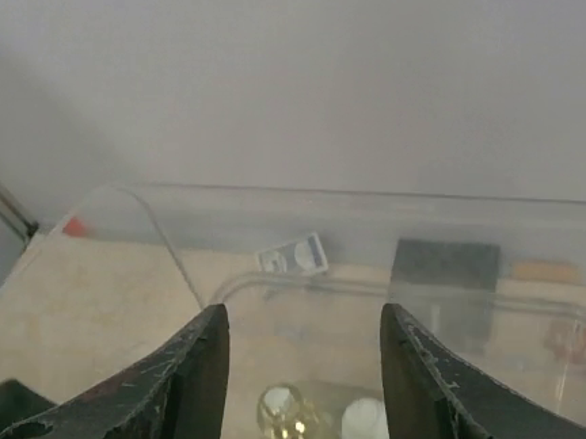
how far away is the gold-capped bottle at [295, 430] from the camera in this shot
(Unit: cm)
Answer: 39 centimetres
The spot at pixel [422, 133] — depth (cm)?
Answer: 62 centimetres
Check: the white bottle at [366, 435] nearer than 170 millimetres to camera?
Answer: No
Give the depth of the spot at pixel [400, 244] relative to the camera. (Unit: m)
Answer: 0.77 metres
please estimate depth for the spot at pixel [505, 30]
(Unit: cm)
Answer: 50 centimetres
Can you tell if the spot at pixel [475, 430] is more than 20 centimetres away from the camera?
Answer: No
